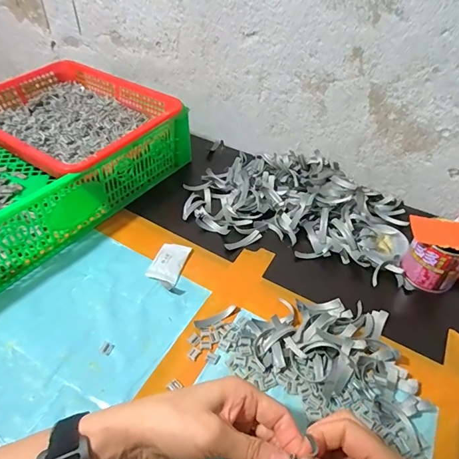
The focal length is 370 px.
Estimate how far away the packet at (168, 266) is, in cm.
48.5
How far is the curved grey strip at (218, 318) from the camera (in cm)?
42.9
